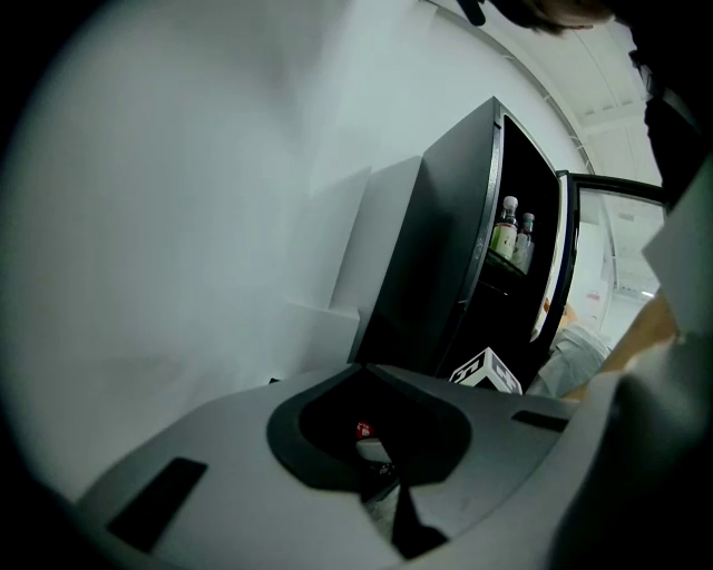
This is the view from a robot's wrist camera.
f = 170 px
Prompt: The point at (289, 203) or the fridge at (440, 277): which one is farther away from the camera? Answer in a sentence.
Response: The point at (289, 203) is the farther one.

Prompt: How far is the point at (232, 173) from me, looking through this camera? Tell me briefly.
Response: 0.375 meters.

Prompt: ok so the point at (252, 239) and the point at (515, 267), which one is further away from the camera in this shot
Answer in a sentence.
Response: That's the point at (252, 239).

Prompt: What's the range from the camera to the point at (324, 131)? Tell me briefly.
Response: Somewhere near 0.405 meters.

